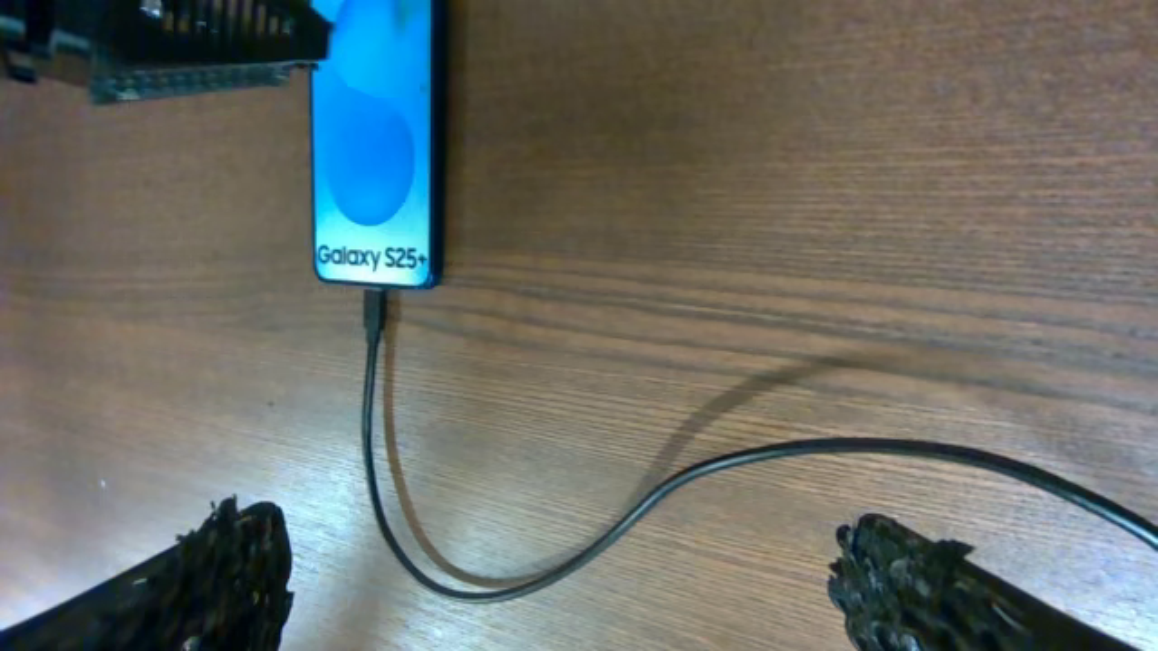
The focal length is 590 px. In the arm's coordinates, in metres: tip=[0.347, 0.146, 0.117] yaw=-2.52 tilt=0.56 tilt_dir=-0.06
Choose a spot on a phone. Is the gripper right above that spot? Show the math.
Phone: at (380, 80)
Spot straight below the gripper: (730, 395)
Offset right in the picture ≈ -0.150 m
Offset up in the picture ≈ 0.125 m
Picture right, in the arm's axes = (cos(yaw), sin(yaw)) = (cos(-2.52), sin(-2.52)) = (-0.813, -0.582)
Picture up, in the arm's axes = (-sin(yaw), cos(yaw)) = (0.582, -0.813)
Move = offset right × picture right + offset up × picture up = -0.150 × (-0.813, -0.582) + 0.125 × (0.582, -0.813) = (0.195, -0.014) m
New position = tip + move = (0.347, 0.146) + (0.195, -0.014) = (0.542, 0.132) m
Length of the move = √(0.195² + (-0.014)²) = 0.196 m
Lined up (within 0.02 m)? 0.196 ≥ 0.02, so no
